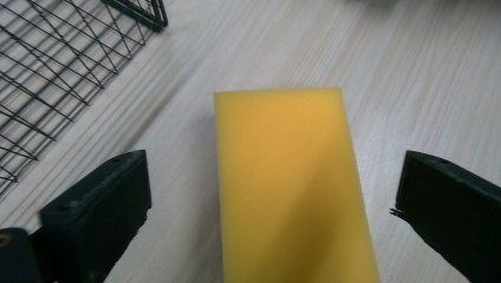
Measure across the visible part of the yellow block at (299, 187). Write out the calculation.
Actual span ≈ 6.6 cm
Endpoints: (220, 191), (360, 184)
Span in the image = √((360 − 220)² + (191 − 184)²) = 140 px
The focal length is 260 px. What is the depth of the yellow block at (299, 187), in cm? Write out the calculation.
Distance = focal length × actual span ÷ span in the image = 260 × 6.6 ÷ 140 = 12.3 cm
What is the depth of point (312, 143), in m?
0.126
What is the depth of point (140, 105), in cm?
15.8
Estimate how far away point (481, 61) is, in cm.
19.9
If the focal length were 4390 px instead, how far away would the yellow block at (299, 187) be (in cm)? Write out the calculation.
Distance = focal length × actual span ÷ span in the image = 4390 × 6.6 ÷ 140 = 207.0 cm
